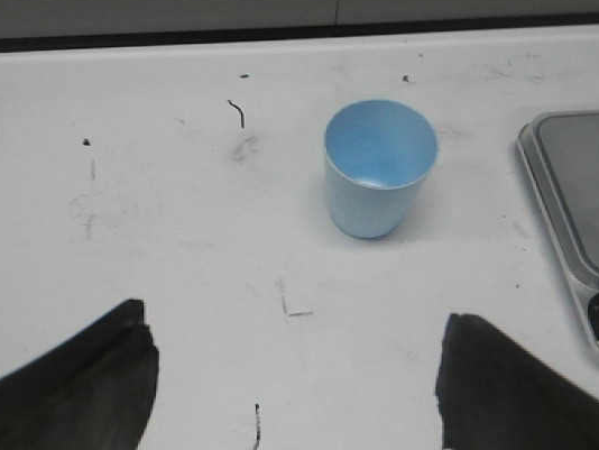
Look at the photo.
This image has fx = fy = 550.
- 0.03 m wide hole, the cup pass or not
Return a boolean.
= false
- i need the depth for the scale
[m] Leave out the unit.
= 0.407
- Guess how far the cup is from the lens. [m] Leave out the unit.
= 0.405
